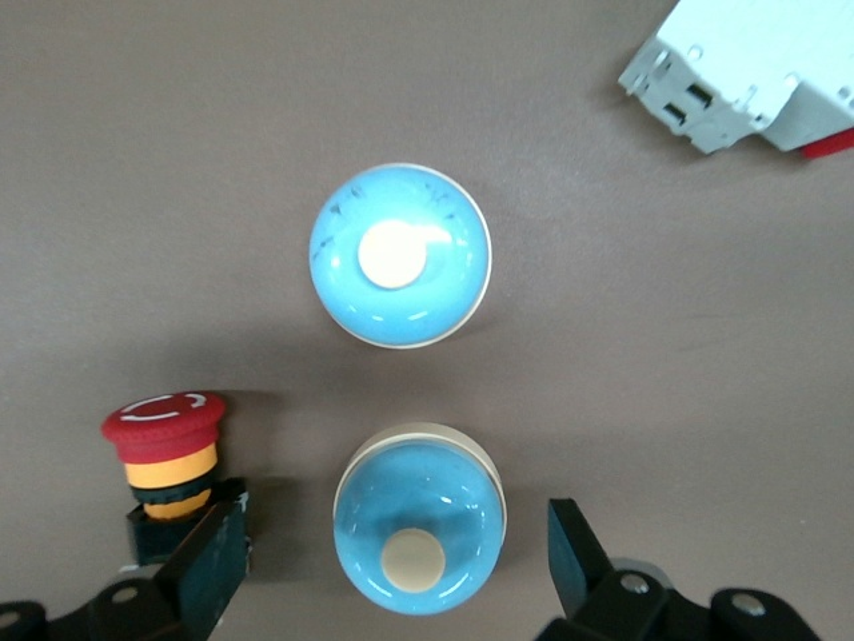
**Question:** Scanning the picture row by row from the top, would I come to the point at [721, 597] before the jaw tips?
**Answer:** no

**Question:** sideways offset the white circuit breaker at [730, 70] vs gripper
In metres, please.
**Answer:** 0.098 m to the right

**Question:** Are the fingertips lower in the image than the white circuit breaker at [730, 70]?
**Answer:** yes

